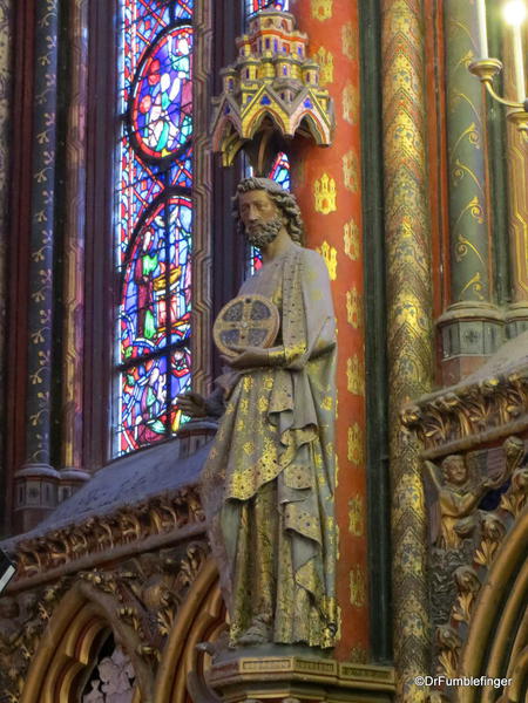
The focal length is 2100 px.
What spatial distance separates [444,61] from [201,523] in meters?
2.69

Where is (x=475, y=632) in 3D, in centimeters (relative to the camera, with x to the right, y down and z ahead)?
(83, 110, 826)

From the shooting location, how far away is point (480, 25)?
22.6 ft

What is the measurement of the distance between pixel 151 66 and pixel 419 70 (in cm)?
429

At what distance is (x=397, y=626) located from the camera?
8.55 meters

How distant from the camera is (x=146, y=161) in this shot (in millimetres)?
13164

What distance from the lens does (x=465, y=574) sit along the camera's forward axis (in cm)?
837

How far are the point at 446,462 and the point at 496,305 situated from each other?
838 millimetres

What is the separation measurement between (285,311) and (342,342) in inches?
20.6

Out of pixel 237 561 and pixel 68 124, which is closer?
pixel 237 561

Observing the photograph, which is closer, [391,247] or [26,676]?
[391,247]

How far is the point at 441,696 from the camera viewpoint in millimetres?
8289

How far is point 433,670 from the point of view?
27.6ft

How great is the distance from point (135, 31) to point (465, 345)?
5431 mm

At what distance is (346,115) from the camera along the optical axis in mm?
9352

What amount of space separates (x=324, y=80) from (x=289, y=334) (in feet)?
4.78

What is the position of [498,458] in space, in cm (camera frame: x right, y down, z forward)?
(94, 43, 842)

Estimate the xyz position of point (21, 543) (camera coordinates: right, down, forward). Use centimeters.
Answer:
(-136, 108, 1181)

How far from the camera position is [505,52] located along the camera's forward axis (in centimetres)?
926

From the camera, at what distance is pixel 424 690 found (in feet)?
27.4

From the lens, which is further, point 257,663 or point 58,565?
point 58,565
